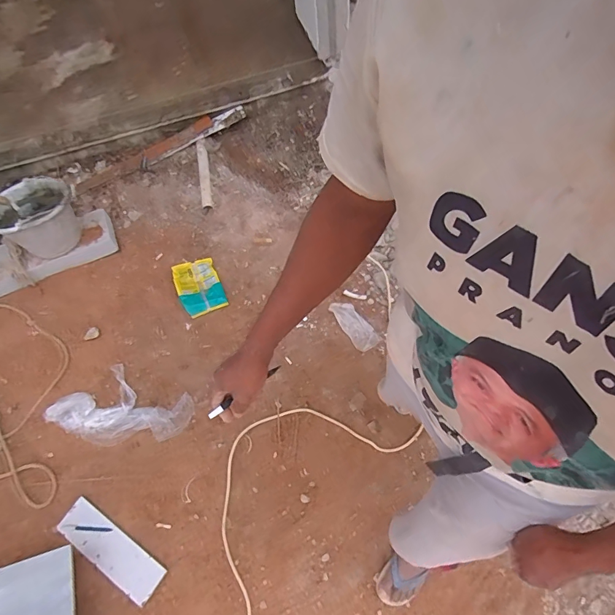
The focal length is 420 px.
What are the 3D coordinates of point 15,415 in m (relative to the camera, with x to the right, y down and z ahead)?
(-1.011, 0.372, 1.437)

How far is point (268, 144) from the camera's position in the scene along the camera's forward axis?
2.045 meters

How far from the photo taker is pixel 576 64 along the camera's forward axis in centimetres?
17.1

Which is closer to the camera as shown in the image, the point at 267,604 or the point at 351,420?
the point at 267,604

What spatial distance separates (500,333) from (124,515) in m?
1.359

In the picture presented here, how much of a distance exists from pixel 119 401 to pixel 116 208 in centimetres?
92.4

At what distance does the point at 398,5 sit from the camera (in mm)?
215

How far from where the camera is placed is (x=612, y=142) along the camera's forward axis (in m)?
0.168

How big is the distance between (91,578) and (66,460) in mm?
363

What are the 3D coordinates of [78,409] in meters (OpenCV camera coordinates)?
(-0.789, 0.352, 1.432)

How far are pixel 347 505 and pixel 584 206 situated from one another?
48.84 inches

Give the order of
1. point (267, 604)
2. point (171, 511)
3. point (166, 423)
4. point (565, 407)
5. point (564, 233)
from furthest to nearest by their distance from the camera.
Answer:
point (166, 423), point (171, 511), point (267, 604), point (565, 407), point (564, 233)

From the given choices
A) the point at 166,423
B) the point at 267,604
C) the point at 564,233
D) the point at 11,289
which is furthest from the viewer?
the point at 11,289

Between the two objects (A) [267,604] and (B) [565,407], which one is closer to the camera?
(B) [565,407]

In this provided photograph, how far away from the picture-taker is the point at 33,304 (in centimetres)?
165.6

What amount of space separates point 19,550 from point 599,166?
164.7 cm

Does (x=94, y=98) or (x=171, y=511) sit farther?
(x=94, y=98)

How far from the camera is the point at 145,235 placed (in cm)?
181.2

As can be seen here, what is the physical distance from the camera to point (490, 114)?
8.10 inches

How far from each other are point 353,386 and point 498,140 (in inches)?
50.46

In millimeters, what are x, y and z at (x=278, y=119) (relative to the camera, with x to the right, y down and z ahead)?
(-142, -939, 2075)

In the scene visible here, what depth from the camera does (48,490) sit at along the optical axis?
1313mm

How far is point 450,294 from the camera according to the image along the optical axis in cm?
26.3
